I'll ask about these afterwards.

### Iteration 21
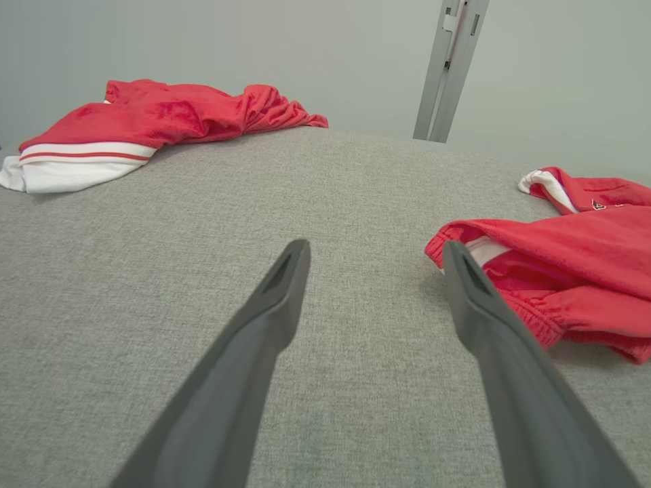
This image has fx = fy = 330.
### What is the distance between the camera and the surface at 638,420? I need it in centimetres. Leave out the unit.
15.8


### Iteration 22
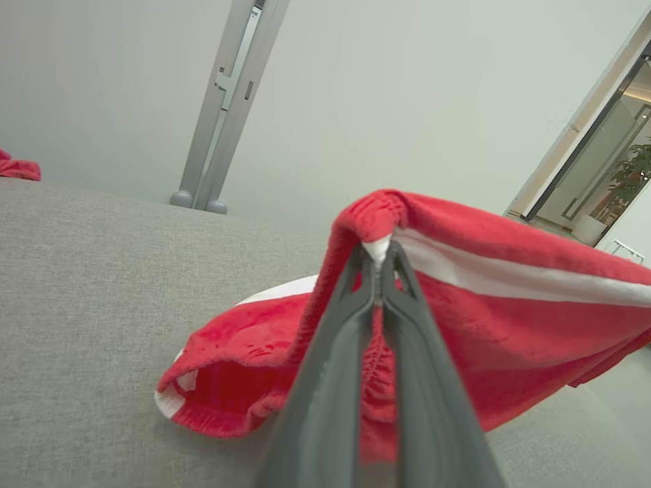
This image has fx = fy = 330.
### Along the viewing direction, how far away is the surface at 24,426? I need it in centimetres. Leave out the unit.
18.8

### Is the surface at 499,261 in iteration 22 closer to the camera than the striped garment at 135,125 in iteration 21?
Yes

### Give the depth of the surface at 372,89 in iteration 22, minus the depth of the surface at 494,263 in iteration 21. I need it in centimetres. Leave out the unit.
53.0

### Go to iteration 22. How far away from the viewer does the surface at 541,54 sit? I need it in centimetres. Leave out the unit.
80.6

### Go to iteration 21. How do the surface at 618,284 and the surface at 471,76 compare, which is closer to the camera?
surface at 618,284

